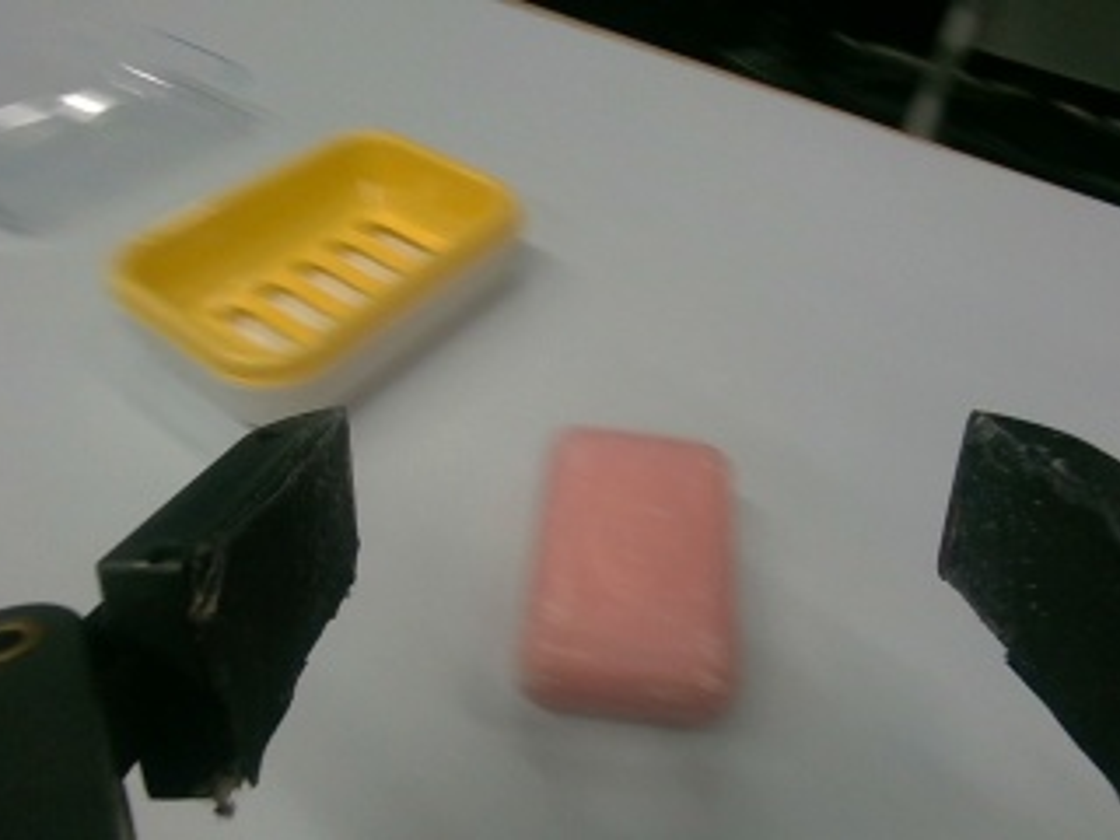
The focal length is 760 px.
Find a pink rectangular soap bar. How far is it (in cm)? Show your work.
Pixel: (631, 572)
Edges: (621, 720), (661, 440)
Apparent size = sqrt((661 - 621)^2 + (720 - 440)^2) = 283 px
True size: about 7.5 cm
Distance from the camera = focal length * true size / apparent size = 760 * 7.5 / 283 = 20.1 cm
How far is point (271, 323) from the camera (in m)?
0.27
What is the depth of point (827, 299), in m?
0.31
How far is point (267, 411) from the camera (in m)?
0.23
